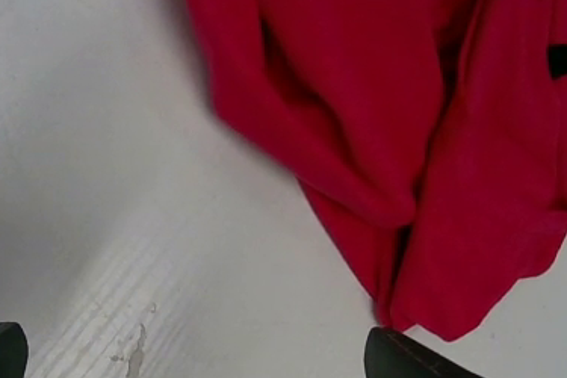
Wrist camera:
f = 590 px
Question: Along the gripper's pointing direction, how far is the fingertip plane from the red cloth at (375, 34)? In cm, please. A rough figure will do.
Answer: 15

Question: Is the red cloth left or right of the robot hand?
Answer: right

